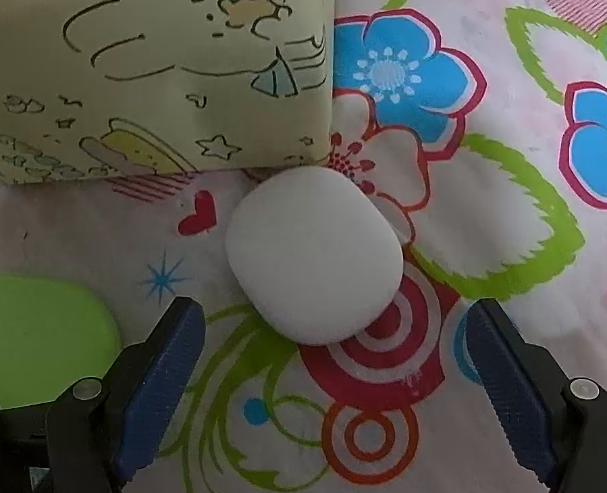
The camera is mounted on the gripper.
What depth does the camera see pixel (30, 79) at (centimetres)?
8.6 cm
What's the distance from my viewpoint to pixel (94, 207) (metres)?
0.153 m
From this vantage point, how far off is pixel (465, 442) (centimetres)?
11.5 cm
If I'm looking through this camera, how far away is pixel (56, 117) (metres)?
0.104 m
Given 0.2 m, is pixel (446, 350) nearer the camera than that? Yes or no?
Yes
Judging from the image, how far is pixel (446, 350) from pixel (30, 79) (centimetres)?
14.5 cm
